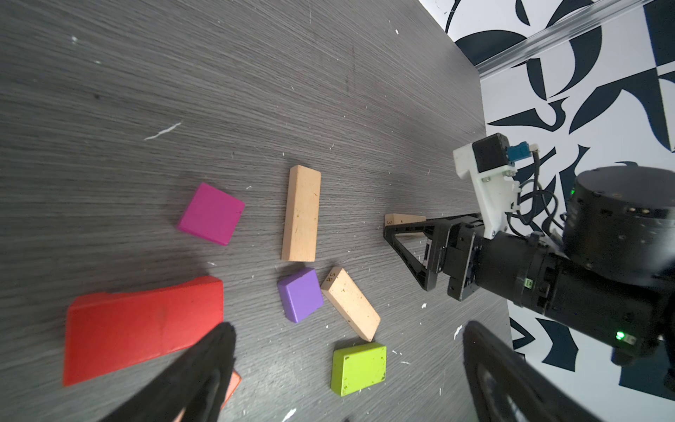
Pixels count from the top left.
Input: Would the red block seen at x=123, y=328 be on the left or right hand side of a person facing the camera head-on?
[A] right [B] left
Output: [A] right
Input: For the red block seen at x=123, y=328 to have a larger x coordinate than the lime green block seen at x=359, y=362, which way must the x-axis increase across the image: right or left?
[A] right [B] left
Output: [B] left
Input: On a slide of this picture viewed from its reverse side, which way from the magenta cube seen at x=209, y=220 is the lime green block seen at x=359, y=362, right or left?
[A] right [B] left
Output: [B] left
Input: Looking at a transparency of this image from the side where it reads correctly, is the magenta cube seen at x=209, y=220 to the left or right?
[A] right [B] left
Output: [B] left
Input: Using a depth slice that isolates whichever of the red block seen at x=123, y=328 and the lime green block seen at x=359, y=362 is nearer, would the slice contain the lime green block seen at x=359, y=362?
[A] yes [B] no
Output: [B] no
